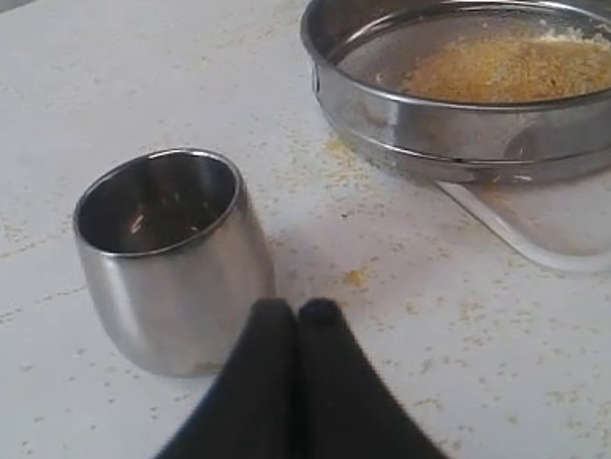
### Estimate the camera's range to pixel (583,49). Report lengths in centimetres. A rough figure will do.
44 cm

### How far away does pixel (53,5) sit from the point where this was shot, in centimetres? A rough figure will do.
67 cm

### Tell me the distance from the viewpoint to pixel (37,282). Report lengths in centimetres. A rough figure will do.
39 cm

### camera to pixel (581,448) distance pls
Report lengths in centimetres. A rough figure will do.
28 cm

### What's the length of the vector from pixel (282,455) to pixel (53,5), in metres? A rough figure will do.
0.67 m

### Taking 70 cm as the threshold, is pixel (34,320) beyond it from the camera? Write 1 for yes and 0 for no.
0

